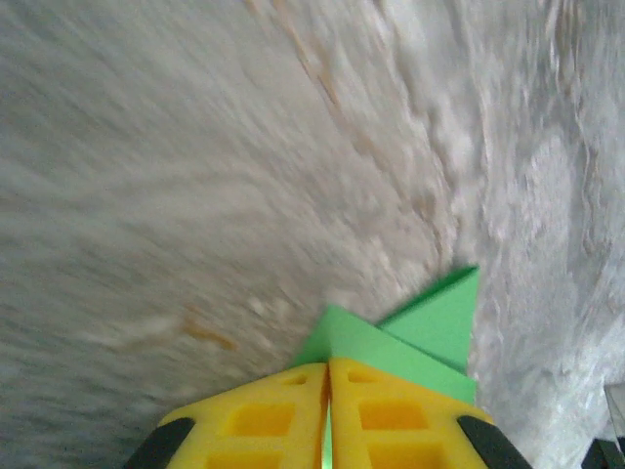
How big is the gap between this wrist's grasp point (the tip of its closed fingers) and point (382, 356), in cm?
2.2

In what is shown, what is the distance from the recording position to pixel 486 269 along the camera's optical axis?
0.437ft

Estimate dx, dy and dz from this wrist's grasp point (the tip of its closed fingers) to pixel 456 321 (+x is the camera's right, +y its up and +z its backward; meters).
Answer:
(0.045, 0.006, -0.035)

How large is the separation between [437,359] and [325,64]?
0.102 m

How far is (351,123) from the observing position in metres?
0.074

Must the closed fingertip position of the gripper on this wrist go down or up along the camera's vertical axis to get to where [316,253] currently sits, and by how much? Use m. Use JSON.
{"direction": "up", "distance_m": 0.031}

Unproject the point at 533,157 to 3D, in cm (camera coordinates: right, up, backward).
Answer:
(7.4, 2.6, -12.9)

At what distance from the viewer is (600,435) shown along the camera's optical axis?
536 millimetres

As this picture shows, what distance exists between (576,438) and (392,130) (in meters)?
0.483

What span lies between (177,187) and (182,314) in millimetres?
22

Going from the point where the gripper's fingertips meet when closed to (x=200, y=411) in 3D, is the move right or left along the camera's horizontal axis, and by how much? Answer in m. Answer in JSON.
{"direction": "left", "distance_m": 0.021}

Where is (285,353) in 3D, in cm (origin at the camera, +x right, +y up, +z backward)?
(-0.7, -2.5, -8.3)

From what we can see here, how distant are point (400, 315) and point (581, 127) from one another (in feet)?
0.364

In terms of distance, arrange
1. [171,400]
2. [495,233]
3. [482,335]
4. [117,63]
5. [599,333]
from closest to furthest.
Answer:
[117,63]
[171,400]
[495,233]
[482,335]
[599,333]

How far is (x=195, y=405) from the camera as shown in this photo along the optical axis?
0.067 metres

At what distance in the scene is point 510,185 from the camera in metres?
0.125

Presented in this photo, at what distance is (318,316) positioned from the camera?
0.086 meters

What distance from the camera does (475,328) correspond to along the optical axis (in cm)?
14.3

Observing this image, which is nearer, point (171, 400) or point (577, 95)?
point (171, 400)

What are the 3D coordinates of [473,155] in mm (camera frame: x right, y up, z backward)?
(43, 22, -105)

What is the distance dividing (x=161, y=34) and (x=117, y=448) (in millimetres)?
65

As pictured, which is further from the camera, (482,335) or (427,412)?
(482,335)

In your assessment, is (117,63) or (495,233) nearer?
(117,63)

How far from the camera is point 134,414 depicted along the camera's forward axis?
0.064 metres

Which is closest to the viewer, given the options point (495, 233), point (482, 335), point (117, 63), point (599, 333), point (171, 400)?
point (117, 63)

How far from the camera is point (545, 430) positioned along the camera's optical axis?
0.288 meters

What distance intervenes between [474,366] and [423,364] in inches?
1.76
